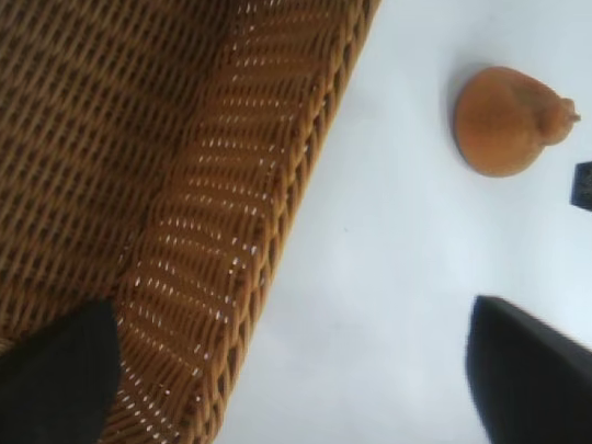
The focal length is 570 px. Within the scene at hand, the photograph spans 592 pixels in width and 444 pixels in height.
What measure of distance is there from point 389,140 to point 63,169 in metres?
0.22

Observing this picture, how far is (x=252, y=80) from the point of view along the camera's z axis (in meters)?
0.28

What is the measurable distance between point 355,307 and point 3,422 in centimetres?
32.6

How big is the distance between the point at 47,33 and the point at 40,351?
0.20 metres

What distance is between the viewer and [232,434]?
0.35 metres

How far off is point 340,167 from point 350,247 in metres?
0.06

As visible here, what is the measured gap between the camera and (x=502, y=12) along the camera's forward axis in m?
0.44

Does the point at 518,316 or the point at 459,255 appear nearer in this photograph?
the point at 518,316

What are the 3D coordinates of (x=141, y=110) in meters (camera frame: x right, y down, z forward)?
(-0.076, -0.055, 0.281)

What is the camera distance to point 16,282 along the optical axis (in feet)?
0.85

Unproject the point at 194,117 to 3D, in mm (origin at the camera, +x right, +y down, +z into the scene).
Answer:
(-52, -54, 292)

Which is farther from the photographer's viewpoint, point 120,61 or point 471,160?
point 471,160

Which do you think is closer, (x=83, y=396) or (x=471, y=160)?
(x=83, y=396)

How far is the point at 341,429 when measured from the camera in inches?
15.67

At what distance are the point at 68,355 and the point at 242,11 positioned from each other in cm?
24.2

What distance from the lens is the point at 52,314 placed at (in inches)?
10.56

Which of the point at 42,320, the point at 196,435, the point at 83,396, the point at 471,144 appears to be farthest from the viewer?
the point at 471,144

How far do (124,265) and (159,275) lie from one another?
0.02m

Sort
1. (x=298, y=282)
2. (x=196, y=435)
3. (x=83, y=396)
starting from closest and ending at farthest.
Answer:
(x=83, y=396) < (x=196, y=435) < (x=298, y=282)

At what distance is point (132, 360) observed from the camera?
10.46 inches

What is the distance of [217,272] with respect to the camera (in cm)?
24.5

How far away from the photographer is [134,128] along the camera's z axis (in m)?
0.28

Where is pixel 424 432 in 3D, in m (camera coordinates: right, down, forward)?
(0.101, 0.166, 0.448)
